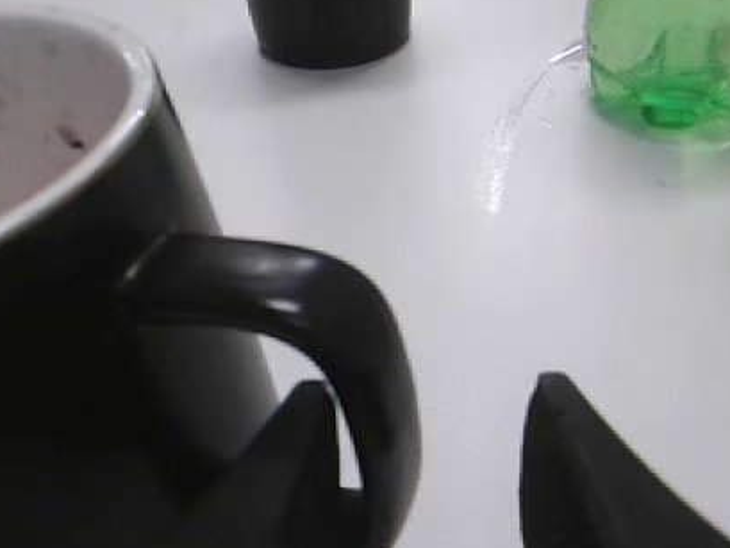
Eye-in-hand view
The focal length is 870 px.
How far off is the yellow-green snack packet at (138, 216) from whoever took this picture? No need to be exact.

yellow-green snack packet not found

